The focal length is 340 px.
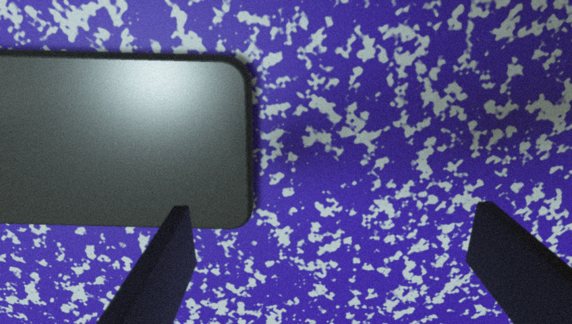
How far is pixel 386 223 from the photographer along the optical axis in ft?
0.477

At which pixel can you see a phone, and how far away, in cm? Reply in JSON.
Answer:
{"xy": [125, 138], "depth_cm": 12.3}

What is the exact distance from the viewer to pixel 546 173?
0.136 meters

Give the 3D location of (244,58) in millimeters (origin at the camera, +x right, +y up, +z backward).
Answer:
(-15, 37, -121)

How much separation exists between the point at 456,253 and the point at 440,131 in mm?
59

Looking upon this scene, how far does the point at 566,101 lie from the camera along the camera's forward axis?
4.93 inches

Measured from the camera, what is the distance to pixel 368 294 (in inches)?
6.29

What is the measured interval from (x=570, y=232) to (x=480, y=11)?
0.345 feet

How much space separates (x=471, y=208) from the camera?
0.142 meters

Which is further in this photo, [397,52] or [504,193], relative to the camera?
[504,193]

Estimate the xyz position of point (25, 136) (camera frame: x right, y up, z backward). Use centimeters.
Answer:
(-9.5, 1.0, -12.3)

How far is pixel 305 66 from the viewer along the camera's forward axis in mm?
121

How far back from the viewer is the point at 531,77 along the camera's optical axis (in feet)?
0.401

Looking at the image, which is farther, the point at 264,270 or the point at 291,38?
the point at 264,270

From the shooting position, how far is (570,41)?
118 mm

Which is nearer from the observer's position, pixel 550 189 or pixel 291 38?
pixel 291 38

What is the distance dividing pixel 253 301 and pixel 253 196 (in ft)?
0.186

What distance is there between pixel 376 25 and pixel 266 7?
3.9cm
